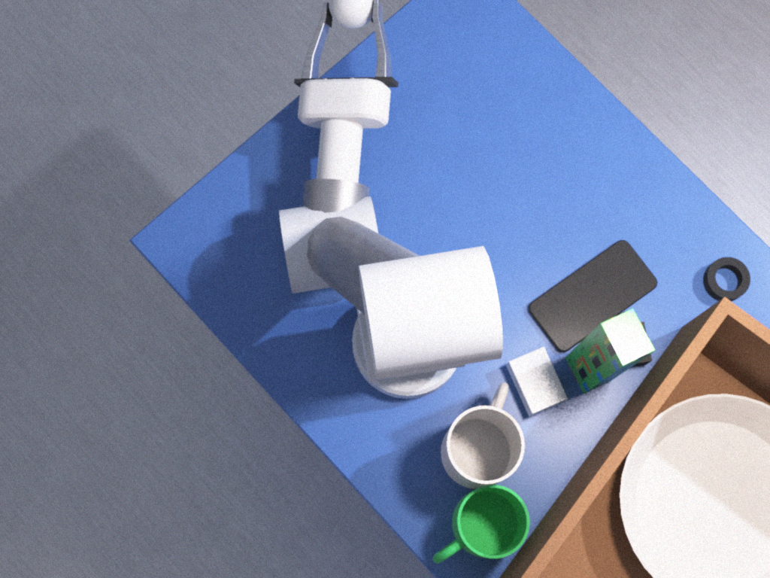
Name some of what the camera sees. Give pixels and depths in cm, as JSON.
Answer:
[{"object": "phone", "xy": [592, 295], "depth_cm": 137.7}]

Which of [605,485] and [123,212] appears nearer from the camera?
[605,485]

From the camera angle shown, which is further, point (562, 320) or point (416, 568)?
point (416, 568)

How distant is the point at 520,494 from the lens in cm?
133.3

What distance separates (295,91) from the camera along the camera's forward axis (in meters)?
2.211

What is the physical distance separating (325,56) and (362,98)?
0.944 meters

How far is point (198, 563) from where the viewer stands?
2017 millimetres

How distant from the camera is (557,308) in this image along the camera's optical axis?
137.3cm

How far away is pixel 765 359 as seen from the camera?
49.01 inches

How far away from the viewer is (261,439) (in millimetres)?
2065

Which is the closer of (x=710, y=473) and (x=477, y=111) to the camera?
(x=710, y=473)

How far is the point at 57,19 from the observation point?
7.337 ft

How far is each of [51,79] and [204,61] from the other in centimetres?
29.4

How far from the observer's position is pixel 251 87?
221.1cm

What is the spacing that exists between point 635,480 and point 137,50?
1.362 m

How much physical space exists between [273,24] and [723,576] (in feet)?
4.553

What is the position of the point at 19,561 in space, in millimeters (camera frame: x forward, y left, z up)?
(2014, 636, -475)

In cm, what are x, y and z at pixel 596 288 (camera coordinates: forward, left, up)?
(137.9, -25.2, 0.0)
